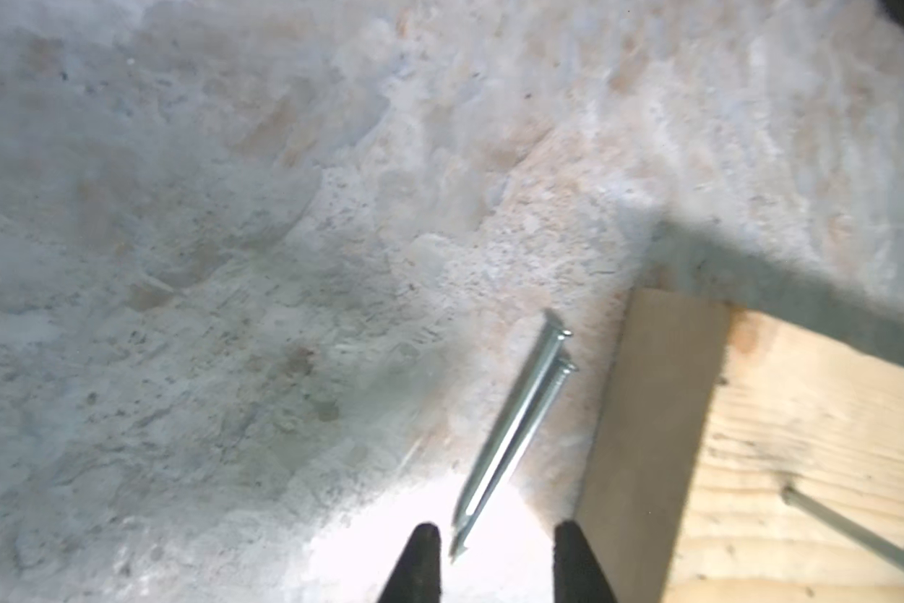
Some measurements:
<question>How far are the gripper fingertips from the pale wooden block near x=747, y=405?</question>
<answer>2.6 inches.</answer>
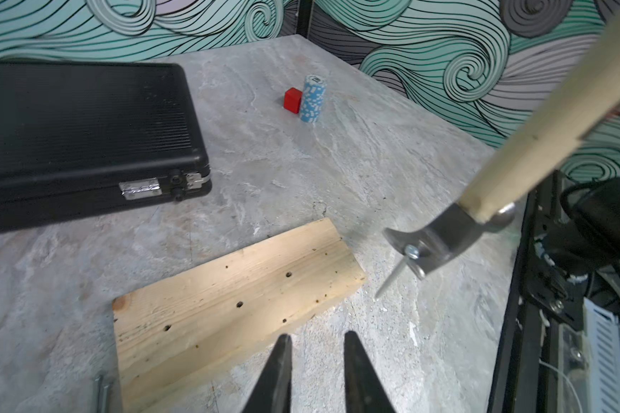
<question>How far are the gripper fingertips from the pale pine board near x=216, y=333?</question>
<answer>5.0 inches.</answer>
